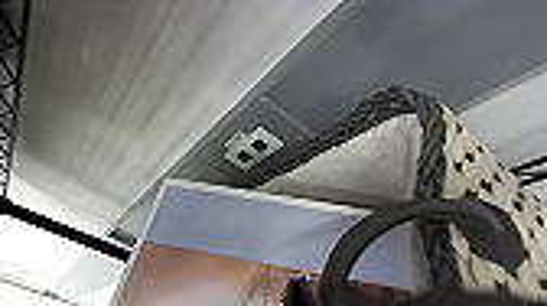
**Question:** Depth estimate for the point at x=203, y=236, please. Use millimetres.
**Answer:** Approximately 212 mm.

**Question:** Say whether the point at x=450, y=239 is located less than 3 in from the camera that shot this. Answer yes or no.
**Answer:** no

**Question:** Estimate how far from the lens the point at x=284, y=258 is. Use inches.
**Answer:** It's about 7.9 in away.

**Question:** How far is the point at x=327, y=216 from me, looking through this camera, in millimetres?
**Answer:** 221 mm.

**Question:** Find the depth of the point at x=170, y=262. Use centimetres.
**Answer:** Maybe 20.0 cm.

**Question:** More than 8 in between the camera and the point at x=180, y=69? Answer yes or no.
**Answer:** yes

